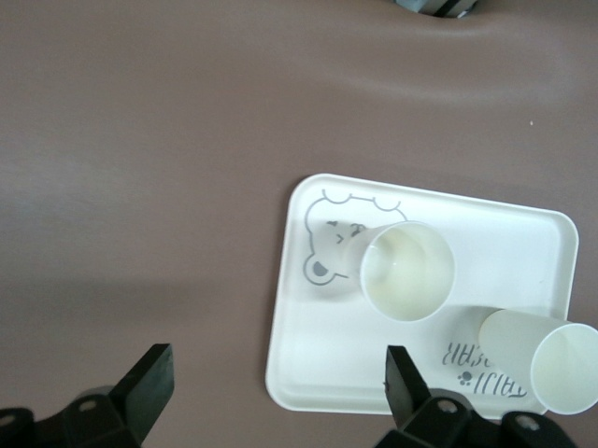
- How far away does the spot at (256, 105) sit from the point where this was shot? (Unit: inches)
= 13.0
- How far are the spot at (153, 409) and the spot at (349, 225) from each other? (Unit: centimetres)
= 24.4
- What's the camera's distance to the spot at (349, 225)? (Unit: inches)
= 13.6
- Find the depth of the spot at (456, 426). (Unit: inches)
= 3.8
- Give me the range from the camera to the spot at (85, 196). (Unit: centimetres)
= 30.9
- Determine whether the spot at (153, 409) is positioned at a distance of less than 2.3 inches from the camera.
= No.
